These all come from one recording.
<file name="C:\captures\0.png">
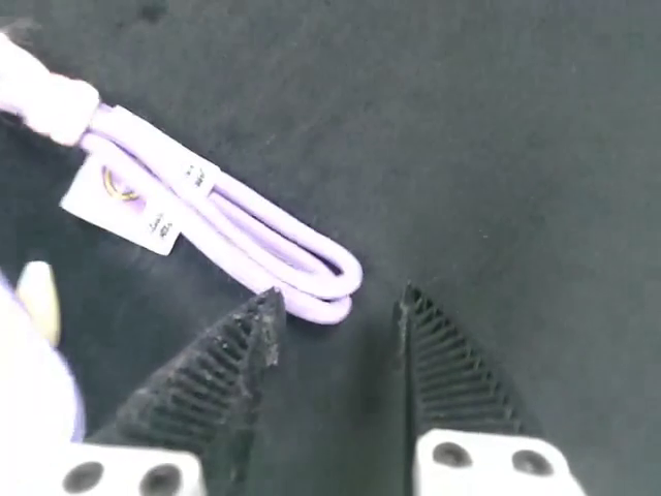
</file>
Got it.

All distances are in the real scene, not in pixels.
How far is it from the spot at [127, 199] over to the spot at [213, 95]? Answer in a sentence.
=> Measured point to point, the spot at [127, 199] and the spot at [213, 95] are 3.8cm apart.
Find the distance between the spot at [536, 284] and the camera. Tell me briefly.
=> The spot at [536, 284] appears at a camera distance of 17.3cm.
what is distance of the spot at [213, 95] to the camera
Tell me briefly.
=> From the lens, the spot at [213, 95] is about 13.5cm away.
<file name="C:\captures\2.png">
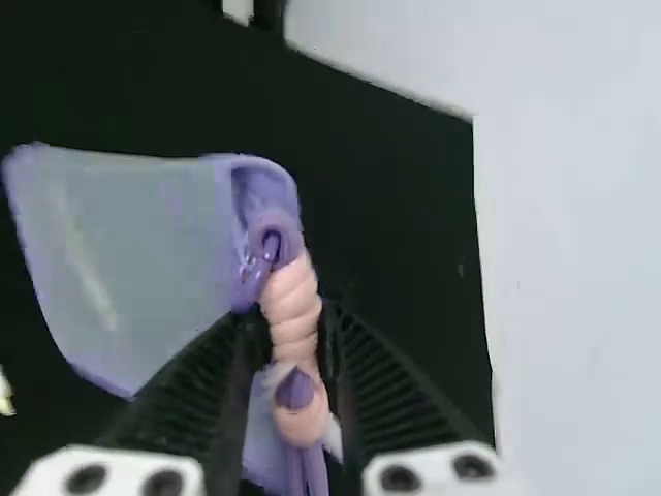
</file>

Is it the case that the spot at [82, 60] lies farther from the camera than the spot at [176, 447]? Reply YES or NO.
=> YES.
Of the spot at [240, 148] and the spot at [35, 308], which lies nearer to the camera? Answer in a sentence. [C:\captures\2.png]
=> Comparing the spot at [240, 148] and the spot at [35, 308], the smaller distance from the camera belongs to the spot at [35, 308].
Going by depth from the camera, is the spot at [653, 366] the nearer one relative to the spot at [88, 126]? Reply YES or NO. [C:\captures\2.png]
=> NO.
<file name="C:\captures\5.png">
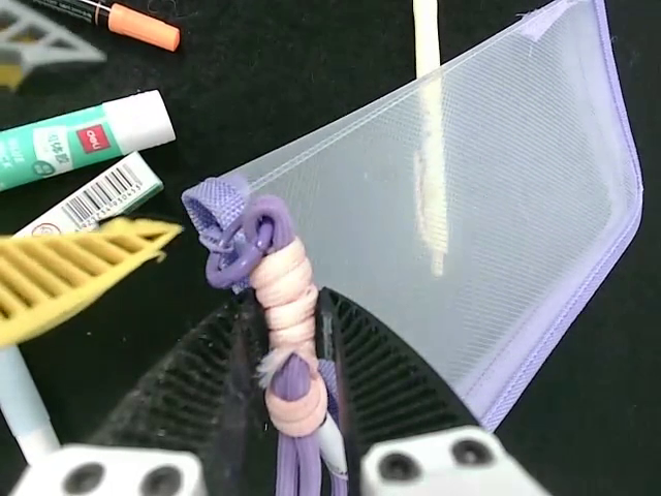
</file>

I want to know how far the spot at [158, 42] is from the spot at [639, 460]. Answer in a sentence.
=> The estimated distance from the spot at [639, 460] to the spot at [158, 42] is 30.7cm.
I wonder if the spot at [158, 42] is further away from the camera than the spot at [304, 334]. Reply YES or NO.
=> YES.
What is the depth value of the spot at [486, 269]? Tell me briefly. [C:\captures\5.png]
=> From the lens, the spot at [486, 269] is about 22.8cm away.
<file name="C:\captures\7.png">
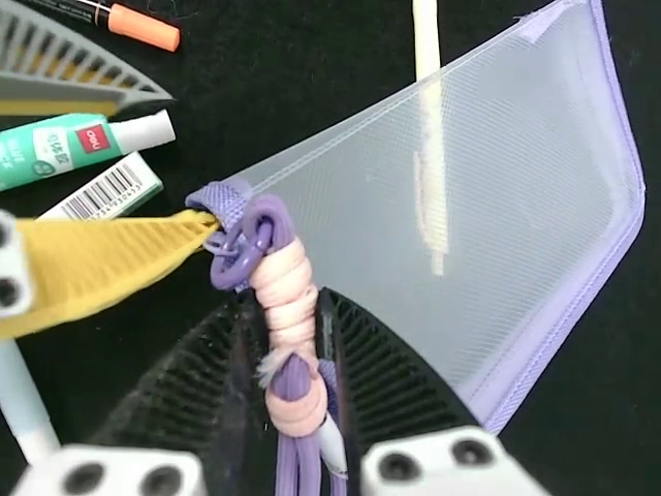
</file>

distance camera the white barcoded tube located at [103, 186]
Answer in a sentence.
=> The white barcoded tube located at [103, 186] lies at roughly 17.2cm from the camera.
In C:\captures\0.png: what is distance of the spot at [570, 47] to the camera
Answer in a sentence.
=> The spot at [570, 47] has a depth from the camera of 16.4cm.
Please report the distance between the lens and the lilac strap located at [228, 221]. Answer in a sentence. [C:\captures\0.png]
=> The camera sees the lilac strap located at [228, 221] at a depth of 13.6cm.
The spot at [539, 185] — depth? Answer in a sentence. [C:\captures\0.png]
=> The distance between the lens and the spot at [539, 185] is 16.8cm.
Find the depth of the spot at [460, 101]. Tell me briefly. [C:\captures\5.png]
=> The camera is separated from the spot at [460, 101] by 23.0cm.
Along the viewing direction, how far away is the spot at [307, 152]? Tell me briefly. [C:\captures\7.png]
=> The spot at [307, 152] sits 20.8cm from the camera.
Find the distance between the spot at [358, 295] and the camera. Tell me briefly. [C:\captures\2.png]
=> The camera is separated from the spot at [358, 295] by 42.3cm.
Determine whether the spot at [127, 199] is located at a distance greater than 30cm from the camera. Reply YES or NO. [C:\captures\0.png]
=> NO.
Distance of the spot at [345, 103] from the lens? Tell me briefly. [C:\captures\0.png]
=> From the lens, the spot at [345, 103] is about 14.2cm away.
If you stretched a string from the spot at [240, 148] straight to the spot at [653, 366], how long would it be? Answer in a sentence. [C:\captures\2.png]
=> The 3D distance between the spot at [240, 148] and the spot at [653, 366] comes to 49.2cm.
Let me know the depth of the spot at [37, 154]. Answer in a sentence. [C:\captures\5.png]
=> The range from the camera to the spot at [37, 154] is 16.6cm.
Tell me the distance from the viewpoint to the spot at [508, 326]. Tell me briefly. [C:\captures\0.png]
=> The camera is separated from the spot at [508, 326] by 17.1cm.
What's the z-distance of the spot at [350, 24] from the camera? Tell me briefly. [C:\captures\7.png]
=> The spot at [350, 24] appears at a camera distance of 21.8cm.
